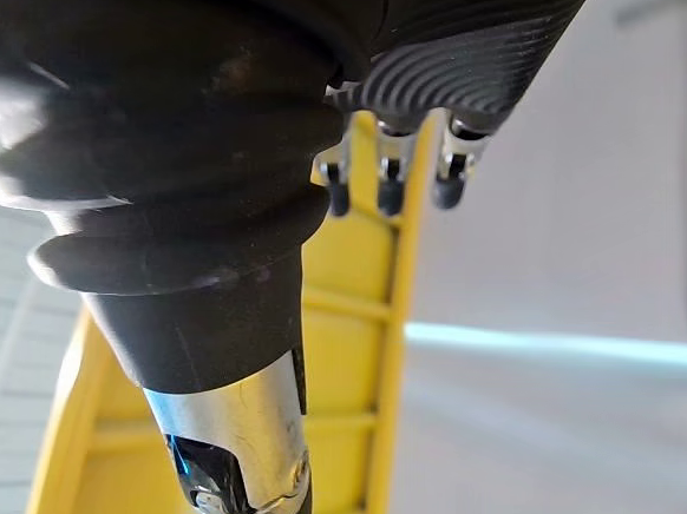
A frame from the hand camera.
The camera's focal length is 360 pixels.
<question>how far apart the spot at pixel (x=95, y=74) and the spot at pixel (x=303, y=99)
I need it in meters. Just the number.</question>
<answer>0.03</answer>
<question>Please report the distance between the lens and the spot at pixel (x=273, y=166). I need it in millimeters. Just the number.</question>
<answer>63</answer>
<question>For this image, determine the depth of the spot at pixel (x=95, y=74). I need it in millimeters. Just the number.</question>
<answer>43</answer>
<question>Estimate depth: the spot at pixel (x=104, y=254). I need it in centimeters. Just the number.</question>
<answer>6</answer>
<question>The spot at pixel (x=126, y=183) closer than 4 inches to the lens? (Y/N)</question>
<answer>Y</answer>
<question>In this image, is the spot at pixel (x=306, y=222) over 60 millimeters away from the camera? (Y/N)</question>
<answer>Y</answer>
